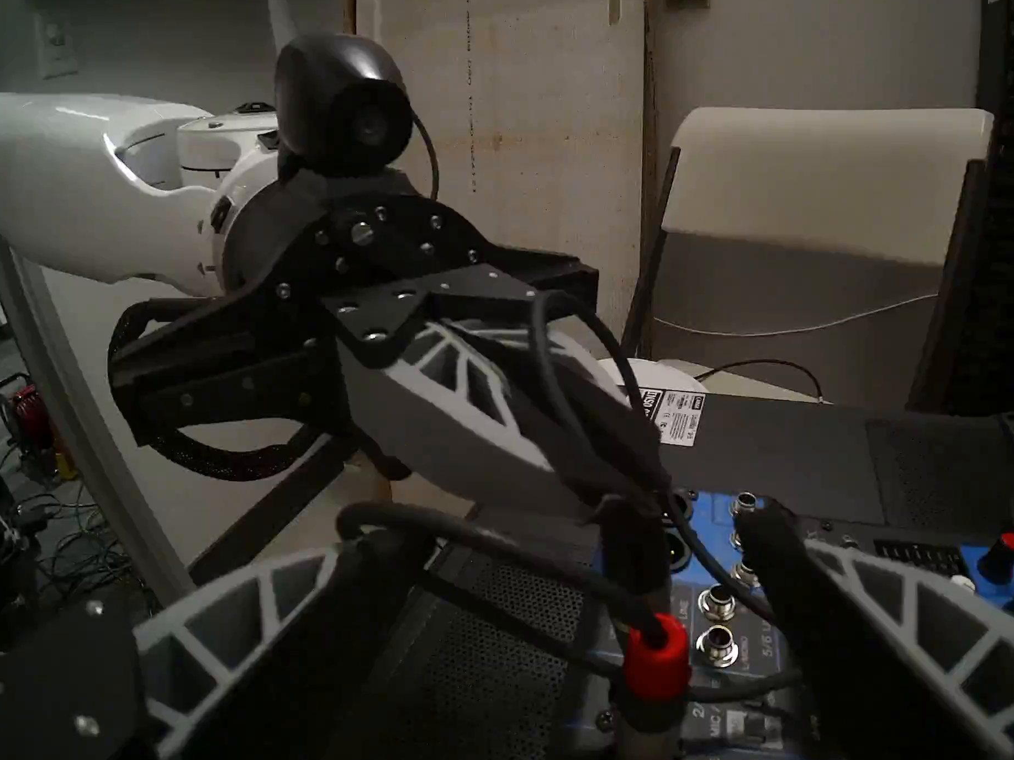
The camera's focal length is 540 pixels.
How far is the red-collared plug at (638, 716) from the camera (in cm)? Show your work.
Actual size ≈ 1.4 cm
Opposite edges: (616, 714), (681, 721)
Apparent size = √((681 − 616)² + (721 − 714)²) = 65 px
Distance from the camera = focal length × actual size ÷ apparent size = 540 × 1.4 ÷ 65 = 11.6 cm
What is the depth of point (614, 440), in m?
0.126
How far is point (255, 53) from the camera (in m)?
1.047
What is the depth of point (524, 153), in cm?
99.9
